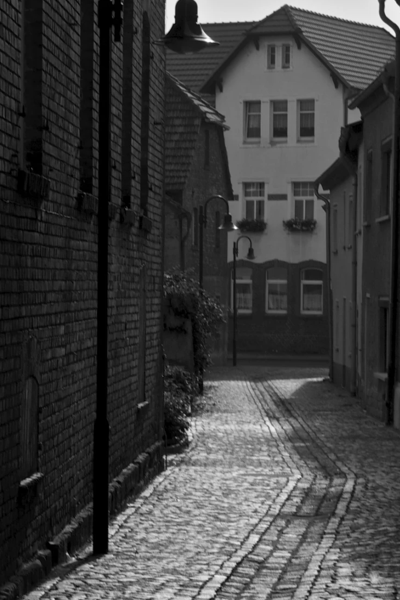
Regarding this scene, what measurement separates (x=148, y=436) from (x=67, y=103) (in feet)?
22.2

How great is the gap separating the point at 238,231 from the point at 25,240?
2200 inches

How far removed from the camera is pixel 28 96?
11.3m

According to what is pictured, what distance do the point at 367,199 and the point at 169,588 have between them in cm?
2593

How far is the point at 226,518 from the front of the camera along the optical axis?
49.0ft

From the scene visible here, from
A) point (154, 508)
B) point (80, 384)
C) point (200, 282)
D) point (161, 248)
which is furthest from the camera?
point (200, 282)

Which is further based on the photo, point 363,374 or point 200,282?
point 200,282

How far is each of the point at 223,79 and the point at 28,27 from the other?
55624 millimetres

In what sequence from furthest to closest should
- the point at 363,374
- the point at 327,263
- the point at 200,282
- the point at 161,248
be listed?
the point at 327,263
the point at 200,282
the point at 363,374
the point at 161,248

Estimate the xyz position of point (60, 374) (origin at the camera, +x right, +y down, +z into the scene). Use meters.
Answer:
(-0.99, 0.53, 12.22)

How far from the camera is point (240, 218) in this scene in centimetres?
6673

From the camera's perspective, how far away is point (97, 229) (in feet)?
45.6

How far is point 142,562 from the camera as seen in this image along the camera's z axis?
12.0 metres

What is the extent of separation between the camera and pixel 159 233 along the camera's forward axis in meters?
19.4

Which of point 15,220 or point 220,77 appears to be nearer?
point 15,220

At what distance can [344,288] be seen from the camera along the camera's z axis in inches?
1766

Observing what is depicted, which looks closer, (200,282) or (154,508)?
(154,508)

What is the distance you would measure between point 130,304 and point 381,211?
17.1 m

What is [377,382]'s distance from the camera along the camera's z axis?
33.4 m

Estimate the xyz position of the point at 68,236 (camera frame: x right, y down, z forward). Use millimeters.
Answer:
(-962, -463, 12470)

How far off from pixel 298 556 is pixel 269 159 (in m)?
54.5

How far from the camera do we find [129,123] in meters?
16.9

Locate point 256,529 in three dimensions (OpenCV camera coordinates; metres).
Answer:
(0.47, 1.90, 14.14)
